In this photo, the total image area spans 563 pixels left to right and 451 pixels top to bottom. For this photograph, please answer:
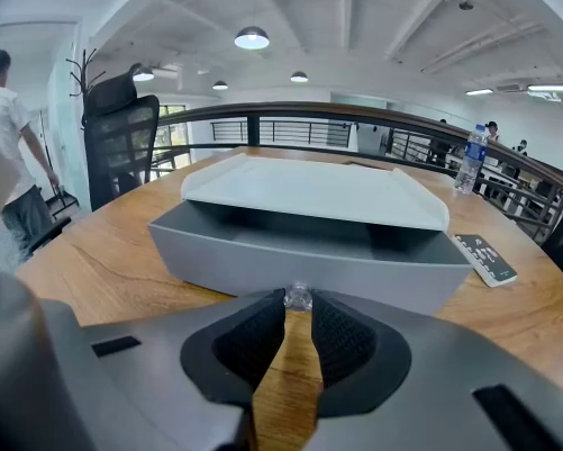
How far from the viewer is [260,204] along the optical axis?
0.14 meters

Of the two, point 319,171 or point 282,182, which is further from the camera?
point 319,171

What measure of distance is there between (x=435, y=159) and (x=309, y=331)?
4.01 metres

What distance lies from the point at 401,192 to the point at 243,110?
0.90 metres

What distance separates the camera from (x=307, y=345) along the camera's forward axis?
109 mm

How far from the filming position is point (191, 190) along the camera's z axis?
15.3cm

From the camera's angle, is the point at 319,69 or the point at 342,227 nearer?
the point at 342,227

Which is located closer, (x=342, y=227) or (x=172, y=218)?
(x=172, y=218)

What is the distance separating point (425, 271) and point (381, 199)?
0.247ft

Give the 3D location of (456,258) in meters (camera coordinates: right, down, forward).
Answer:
(0.137, 0.030, 0.094)

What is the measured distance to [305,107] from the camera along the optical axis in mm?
679

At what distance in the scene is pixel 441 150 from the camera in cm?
232.2

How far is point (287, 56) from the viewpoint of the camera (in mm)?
3827

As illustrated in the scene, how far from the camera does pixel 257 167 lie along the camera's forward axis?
0.21m

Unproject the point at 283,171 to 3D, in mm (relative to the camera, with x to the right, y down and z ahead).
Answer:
(2, -65, 199)

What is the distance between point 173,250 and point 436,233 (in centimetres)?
22.5

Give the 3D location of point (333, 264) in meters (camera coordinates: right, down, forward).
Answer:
(0.033, 0.026, 0.105)

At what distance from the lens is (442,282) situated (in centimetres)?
9.2

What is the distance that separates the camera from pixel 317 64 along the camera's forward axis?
12.341ft

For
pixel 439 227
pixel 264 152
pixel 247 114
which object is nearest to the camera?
pixel 439 227

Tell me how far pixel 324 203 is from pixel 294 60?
627.5cm

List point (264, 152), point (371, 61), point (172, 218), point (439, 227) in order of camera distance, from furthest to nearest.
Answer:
1. point (371, 61)
2. point (264, 152)
3. point (172, 218)
4. point (439, 227)

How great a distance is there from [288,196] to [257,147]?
71.7 centimetres
